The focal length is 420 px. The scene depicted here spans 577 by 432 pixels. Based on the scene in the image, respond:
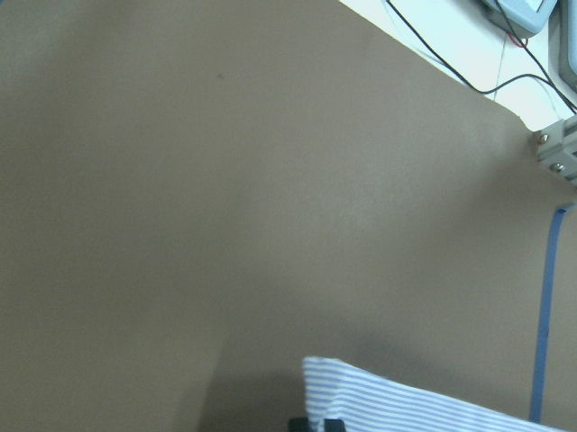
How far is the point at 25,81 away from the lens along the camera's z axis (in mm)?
212

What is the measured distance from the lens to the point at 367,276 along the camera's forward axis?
9.99 inches

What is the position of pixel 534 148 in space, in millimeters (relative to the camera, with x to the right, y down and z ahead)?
(204, -59, 349)

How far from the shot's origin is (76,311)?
190 millimetres

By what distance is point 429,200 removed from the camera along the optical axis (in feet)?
0.956

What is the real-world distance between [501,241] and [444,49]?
1.025 feet

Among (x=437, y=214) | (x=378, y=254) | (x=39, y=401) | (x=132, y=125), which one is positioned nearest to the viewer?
(x=39, y=401)

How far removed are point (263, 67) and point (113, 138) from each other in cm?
10.7

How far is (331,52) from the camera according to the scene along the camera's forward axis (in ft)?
0.978

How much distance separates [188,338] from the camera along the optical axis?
0.671 ft

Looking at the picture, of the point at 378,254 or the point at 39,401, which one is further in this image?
the point at 378,254

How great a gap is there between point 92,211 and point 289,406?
139 mm

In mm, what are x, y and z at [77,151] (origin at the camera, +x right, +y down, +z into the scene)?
(-106, -34, 211)

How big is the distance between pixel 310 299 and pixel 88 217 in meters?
0.123

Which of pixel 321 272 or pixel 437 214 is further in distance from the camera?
pixel 437 214

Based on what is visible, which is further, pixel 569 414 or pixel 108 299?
pixel 569 414

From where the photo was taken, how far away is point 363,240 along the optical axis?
0.856ft

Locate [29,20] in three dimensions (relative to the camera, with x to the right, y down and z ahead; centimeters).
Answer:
(-13.9, -10.6, 22.2)

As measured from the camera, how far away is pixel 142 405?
0.189 m

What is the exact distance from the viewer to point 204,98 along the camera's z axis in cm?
24.9

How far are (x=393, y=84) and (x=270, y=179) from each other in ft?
0.441

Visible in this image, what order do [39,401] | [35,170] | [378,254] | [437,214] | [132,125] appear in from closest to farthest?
[39,401], [35,170], [132,125], [378,254], [437,214]

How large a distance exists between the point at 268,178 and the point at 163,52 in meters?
0.096
